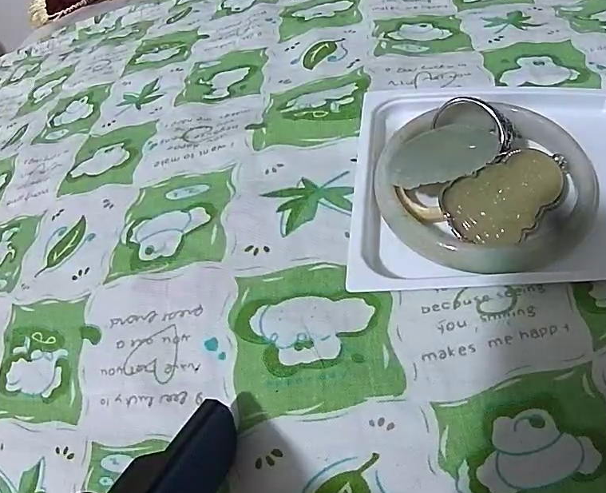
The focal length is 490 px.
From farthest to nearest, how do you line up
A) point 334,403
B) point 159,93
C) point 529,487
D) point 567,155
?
point 159,93 > point 567,155 > point 334,403 > point 529,487

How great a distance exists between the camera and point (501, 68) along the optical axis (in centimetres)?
17.9

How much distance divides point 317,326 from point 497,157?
74mm

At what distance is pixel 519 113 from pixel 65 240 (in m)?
0.174

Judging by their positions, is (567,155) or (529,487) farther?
(567,155)

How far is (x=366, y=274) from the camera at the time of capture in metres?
0.133

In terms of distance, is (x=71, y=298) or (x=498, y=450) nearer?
(x=498, y=450)

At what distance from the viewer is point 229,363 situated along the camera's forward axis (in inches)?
5.04

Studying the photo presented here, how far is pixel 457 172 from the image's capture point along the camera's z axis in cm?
14.0

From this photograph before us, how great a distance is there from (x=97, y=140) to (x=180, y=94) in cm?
4.6

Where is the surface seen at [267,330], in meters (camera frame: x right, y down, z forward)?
(-0.010, 0.022, 0.132)

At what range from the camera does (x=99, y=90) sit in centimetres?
25.6

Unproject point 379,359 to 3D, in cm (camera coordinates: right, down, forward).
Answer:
(1.9, 2.8, 12.0)

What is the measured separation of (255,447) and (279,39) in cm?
19.6

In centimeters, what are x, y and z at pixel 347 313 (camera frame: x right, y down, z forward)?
(1.2, 1.8, 13.0)

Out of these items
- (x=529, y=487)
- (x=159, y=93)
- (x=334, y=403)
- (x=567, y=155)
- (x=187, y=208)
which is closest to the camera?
(x=529, y=487)

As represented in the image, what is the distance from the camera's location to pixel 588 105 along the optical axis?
156mm

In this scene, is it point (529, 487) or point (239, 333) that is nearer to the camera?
point (529, 487)

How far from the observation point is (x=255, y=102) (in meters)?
0.202

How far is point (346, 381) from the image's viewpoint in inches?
4.66

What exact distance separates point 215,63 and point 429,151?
139 mm

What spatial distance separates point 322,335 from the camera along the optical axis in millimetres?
128

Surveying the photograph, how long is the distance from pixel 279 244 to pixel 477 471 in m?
0.085
